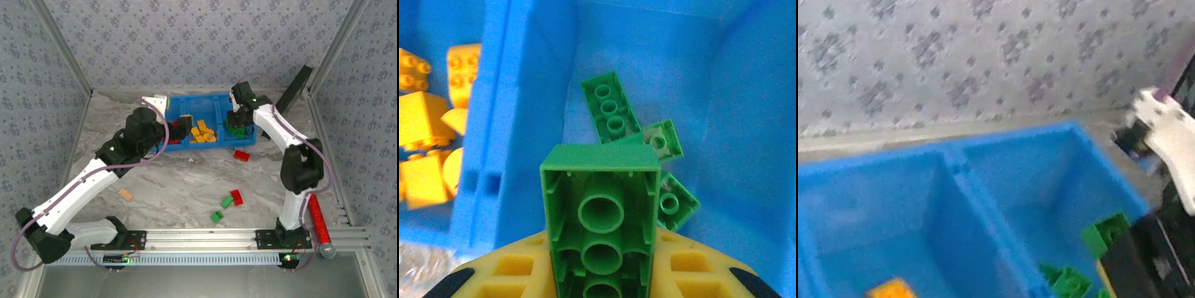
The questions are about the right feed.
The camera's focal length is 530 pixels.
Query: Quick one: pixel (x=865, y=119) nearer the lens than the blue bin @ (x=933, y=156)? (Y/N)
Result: N
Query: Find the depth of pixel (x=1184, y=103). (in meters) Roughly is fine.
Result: 0.72 meters
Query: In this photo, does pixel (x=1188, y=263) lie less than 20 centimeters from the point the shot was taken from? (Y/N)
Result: N
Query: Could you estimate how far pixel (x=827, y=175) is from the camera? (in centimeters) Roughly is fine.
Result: 42 centimeters
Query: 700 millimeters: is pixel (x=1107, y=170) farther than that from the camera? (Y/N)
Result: N
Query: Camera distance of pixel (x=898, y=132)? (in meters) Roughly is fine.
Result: 0.67 meters
